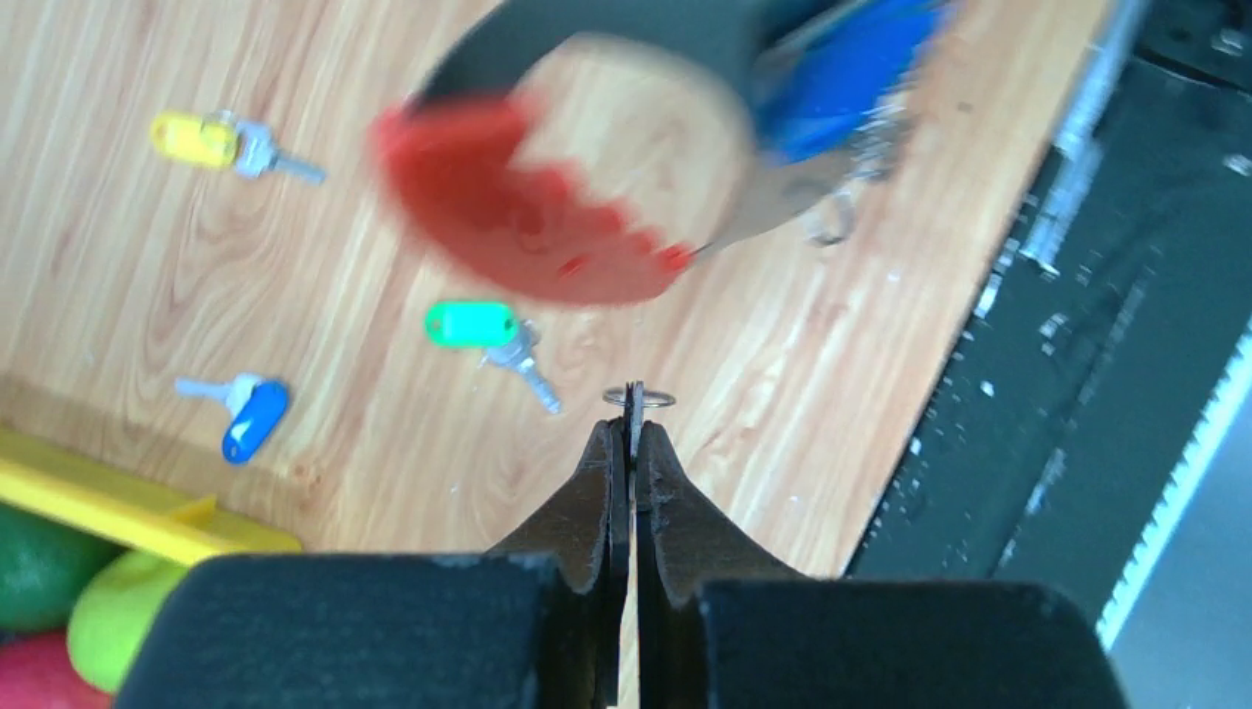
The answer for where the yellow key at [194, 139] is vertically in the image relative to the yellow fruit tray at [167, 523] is up.
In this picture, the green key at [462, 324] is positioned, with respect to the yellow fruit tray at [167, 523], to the right.
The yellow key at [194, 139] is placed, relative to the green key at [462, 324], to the left in this shot.
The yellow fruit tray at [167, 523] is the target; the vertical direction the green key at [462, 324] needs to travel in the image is down.
